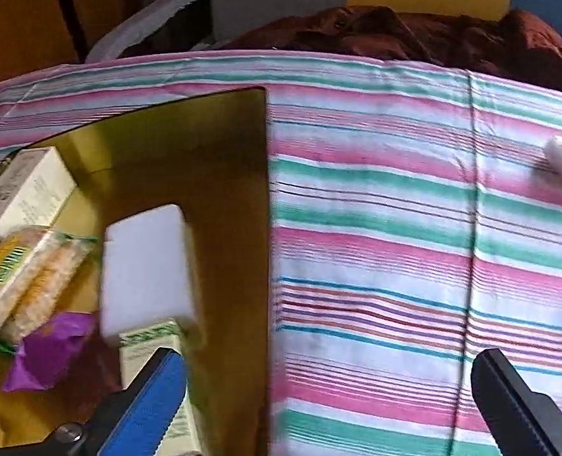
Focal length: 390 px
Prompt: Given the point at x=406, y=166 and the point at x=245, y=362, return the one farther from the camera.
a: the point at x=245, y=362
b: the point at x=406, y=166
Response: b

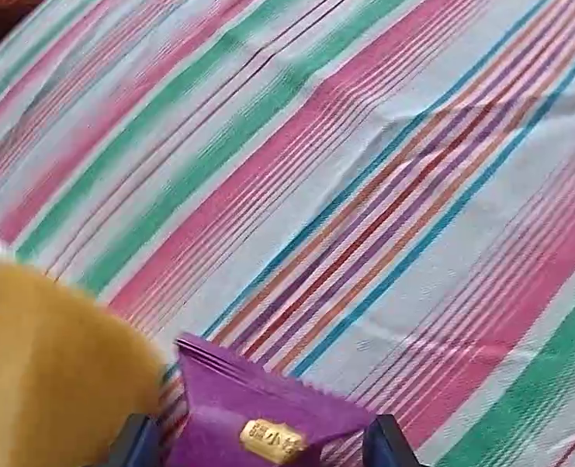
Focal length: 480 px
Prompt: Given the point at x=313, y=313 and the point at x=105, y=299, return the one farther from the camera.
a: the point at x=313, y=313
b: the point at x=105, y=299
Response: b

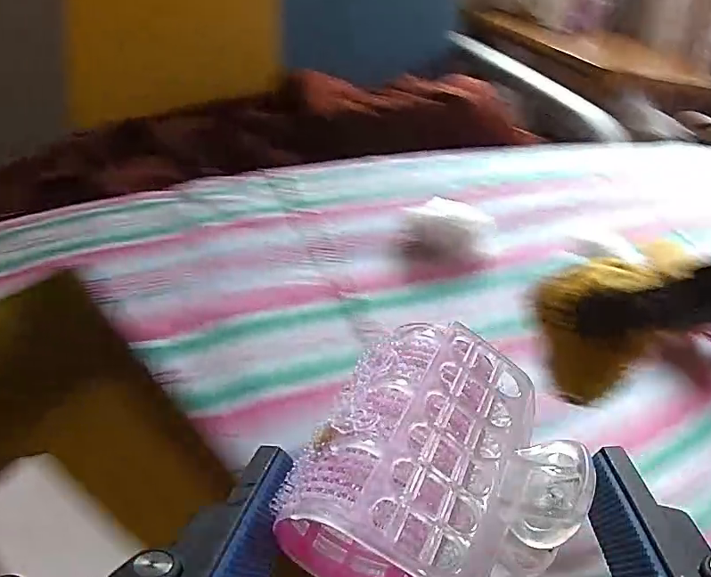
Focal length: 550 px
Prompt: Given the point at x=385, y=59 and the point at x=14, y=73, return the one farther from the camera.
a: the point at x=385, y=59
b: the point at x=14, y=73
Response: a

